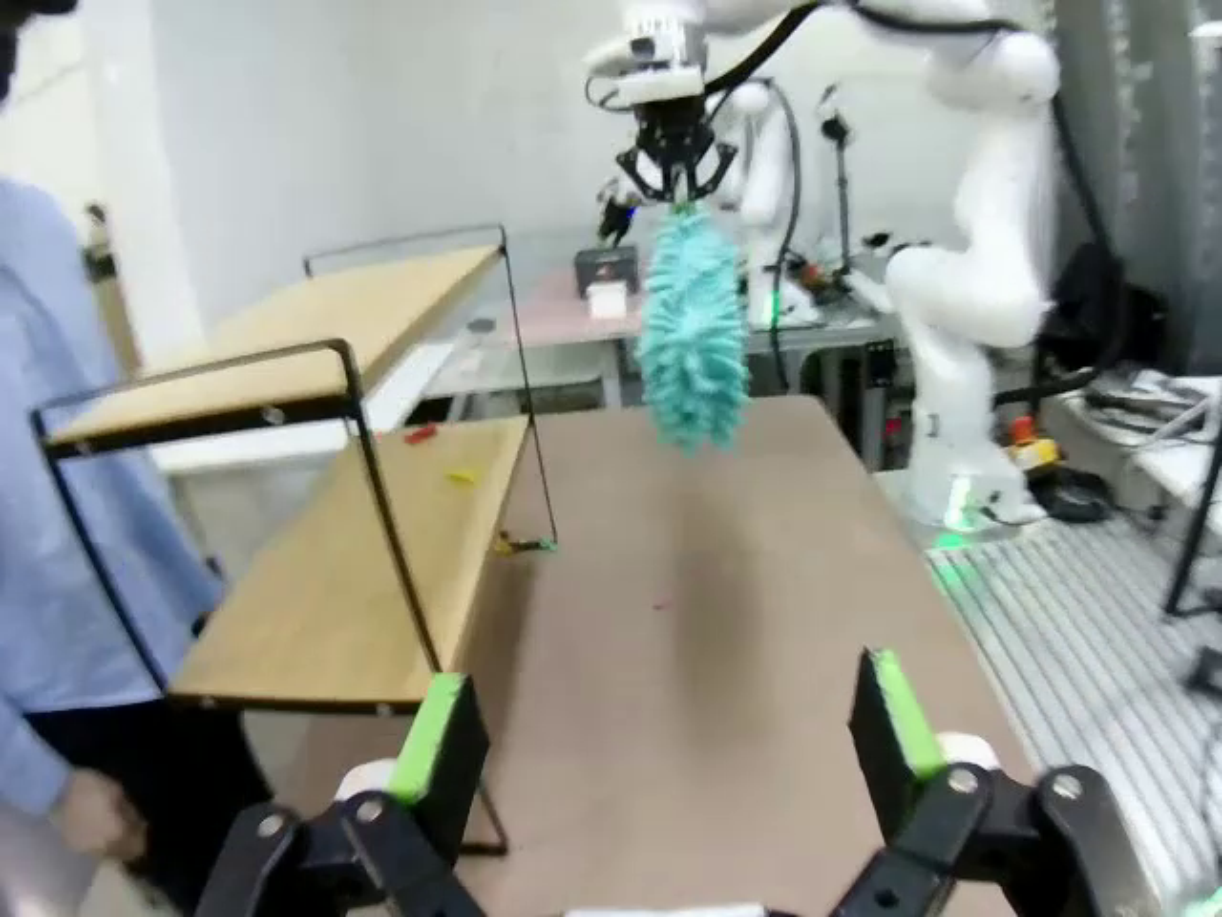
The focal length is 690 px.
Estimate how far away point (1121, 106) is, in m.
2.670
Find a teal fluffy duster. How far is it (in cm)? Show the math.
Position in the image: (694, 342)
Edge pixels: (645, 331), (746, 327)
Size in the image = sqrt((746 - 645)**2 + (331 - 327)**2) = 101 px
Real size ~ 6.9 cm
Distance from the camera = focal length * real size / size in the image = 690 * 6.9 / 101 = 47.1 cm
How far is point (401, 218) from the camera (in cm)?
331.2
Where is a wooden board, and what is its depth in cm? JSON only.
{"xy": [312, 631], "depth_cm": 41.2}
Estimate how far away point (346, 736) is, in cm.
53.3
